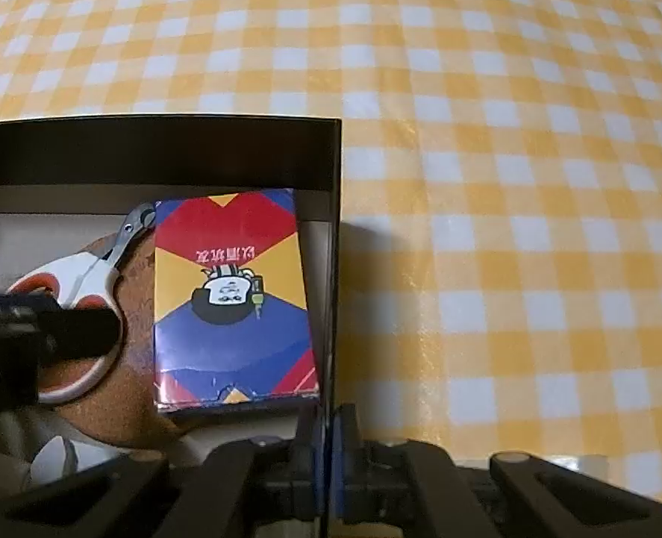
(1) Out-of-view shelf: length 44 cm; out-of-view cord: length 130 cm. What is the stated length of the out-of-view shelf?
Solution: The stated length of the shelf is 44 cm.
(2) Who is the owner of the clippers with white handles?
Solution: The photo cannot tell.
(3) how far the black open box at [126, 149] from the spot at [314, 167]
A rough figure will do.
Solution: ~8 cm.
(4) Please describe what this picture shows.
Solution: The picture shows a gripper over the edge of a dark open box on a checked tablecloth, with several items inside the box.
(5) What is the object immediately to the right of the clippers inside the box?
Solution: A colorful card box.
